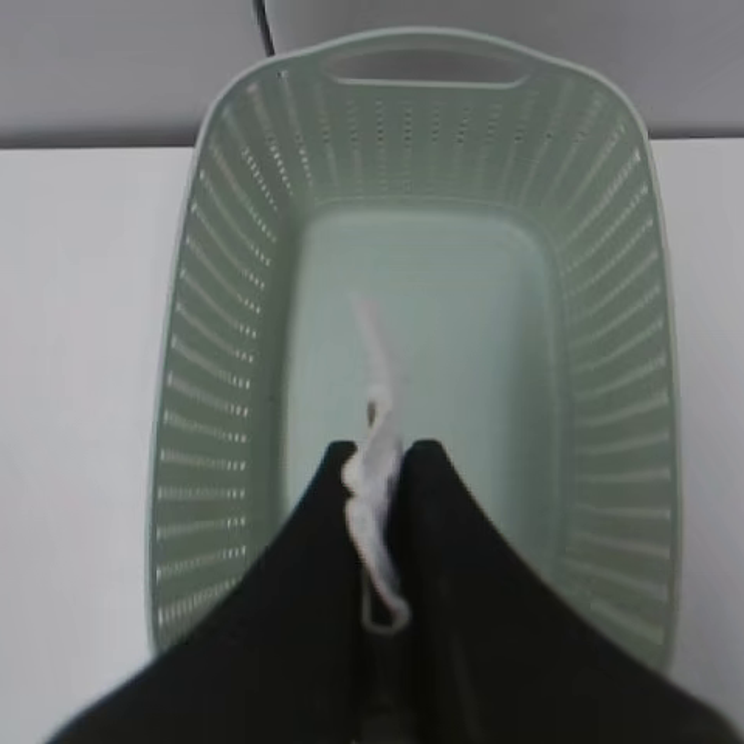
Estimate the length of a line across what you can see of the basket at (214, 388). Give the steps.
Real size ≈ 16.6 cm
Edge pixels: (165, 333), (673, 355)
Size in the image = √((673 - 165)² + (355 - 333)²) = 508 px
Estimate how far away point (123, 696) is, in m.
0.062
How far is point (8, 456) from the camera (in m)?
0.299
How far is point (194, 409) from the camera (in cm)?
26.4
